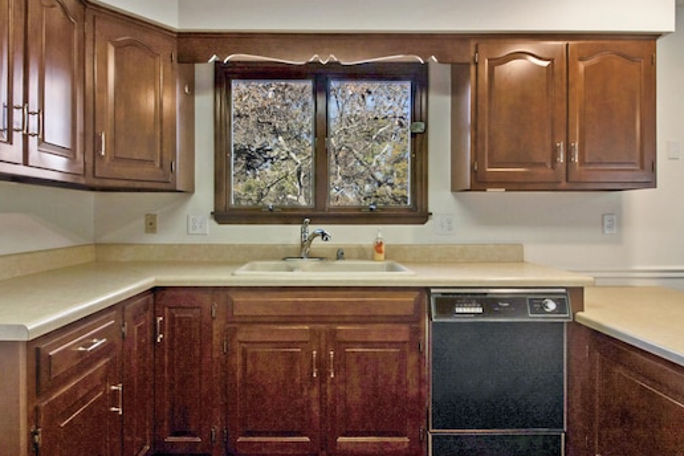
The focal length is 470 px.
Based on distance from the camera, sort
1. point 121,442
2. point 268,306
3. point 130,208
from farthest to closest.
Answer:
point 130,208, point 268,306, point 121,442

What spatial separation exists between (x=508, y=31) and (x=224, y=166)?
1.63 m

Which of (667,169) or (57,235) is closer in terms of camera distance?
(57,235)

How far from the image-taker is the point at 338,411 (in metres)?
2.07

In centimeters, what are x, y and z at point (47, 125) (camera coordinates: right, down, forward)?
(-107, -37, 164)

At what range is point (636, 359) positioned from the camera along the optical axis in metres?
1.72

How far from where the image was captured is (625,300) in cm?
232

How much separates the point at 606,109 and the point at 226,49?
1903 mm

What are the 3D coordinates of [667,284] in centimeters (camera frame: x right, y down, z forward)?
(184, 32, 273)

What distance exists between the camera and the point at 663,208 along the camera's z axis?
2713 mm

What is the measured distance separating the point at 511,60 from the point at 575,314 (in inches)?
48.9

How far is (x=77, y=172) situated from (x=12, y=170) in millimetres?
416

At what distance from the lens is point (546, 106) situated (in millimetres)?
2317

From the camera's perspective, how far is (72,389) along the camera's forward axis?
4.46 feet

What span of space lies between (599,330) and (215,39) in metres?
2.18

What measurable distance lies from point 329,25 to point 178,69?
791mm

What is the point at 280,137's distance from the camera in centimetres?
265

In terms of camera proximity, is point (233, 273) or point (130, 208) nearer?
point (233, 273)

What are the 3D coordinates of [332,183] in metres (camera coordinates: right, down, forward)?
(-0.06, -0.25, 2.66)

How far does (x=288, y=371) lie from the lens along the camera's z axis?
80.5 inches

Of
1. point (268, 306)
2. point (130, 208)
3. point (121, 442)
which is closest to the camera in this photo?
point (121, 442)

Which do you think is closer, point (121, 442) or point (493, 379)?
point (121, 442)

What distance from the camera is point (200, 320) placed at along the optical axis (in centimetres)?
203
